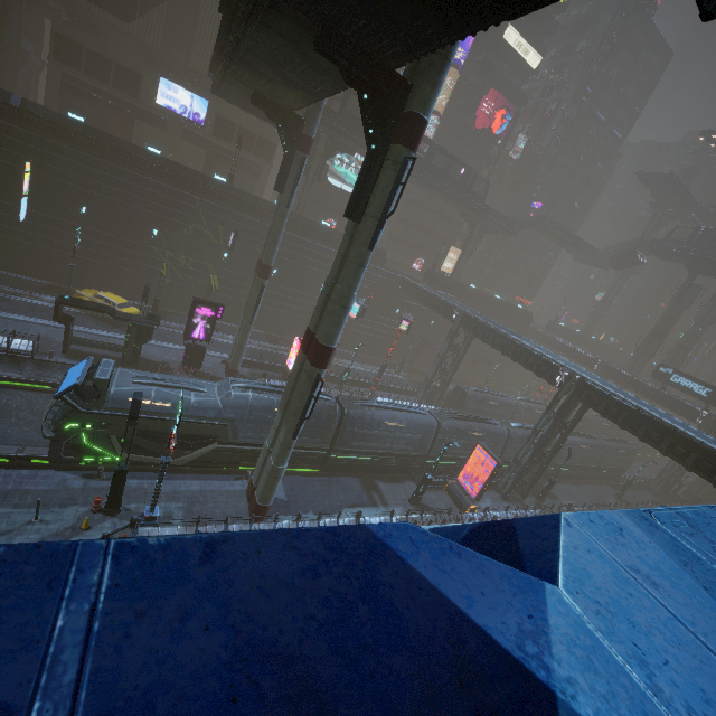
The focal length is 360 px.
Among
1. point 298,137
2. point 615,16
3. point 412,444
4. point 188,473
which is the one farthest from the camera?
point 615,16

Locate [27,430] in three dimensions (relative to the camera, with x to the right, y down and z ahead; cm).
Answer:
(-1770, 386, 1917)

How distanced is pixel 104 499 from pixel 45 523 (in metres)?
2.14

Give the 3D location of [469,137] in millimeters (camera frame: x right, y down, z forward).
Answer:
(17082, -33907, 54938)

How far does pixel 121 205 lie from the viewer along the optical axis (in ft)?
107

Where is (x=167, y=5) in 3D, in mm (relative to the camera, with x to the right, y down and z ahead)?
(-20563, -38051, 38594)

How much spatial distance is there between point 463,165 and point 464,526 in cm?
5069

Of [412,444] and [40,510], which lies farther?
[412,444]

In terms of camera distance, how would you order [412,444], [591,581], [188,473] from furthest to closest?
[412,444]
[188,473]
[591,581]

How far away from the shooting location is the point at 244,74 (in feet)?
65.9

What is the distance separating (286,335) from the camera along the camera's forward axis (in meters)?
45.2

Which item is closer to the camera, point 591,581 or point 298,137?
point 591,581

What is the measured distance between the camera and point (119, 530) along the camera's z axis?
48.0 ft

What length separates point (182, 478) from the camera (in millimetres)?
18953

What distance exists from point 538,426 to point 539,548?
1197 inches

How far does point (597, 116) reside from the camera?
2338 inches

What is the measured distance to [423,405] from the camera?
132ft

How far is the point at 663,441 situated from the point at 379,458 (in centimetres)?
1719

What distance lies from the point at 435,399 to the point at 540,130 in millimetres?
51285

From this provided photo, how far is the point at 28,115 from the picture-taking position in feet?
93.0

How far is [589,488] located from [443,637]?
47.7 m

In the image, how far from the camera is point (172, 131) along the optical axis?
142 ft

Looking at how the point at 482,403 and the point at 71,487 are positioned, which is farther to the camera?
the point at 482,403
